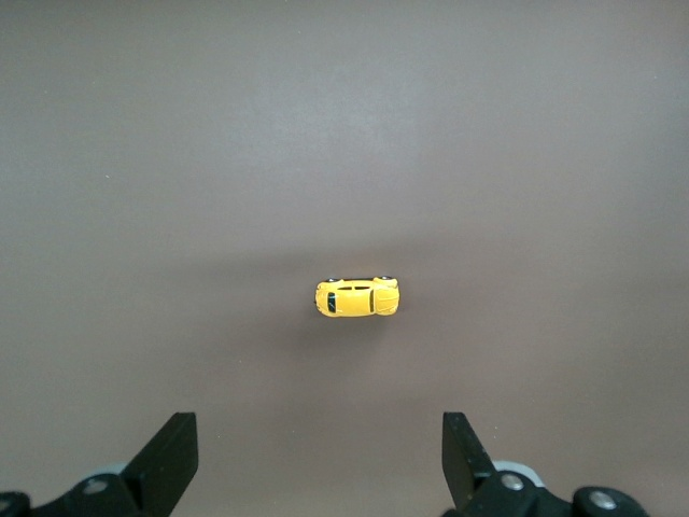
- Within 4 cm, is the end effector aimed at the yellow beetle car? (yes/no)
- Yes
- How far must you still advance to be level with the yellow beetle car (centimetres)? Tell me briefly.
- Roughly 34.7 cm ahead of the tips.
